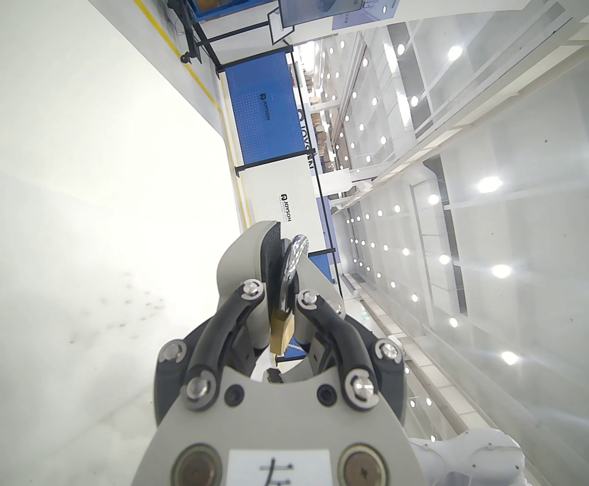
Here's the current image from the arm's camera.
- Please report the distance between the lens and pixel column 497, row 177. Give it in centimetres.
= 375.6
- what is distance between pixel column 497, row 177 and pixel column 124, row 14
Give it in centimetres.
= 554.0
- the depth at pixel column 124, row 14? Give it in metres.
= 1.313
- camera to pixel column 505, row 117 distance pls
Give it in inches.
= 137.6
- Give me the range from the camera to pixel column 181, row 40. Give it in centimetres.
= 210.9
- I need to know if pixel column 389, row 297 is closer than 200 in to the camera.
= No.
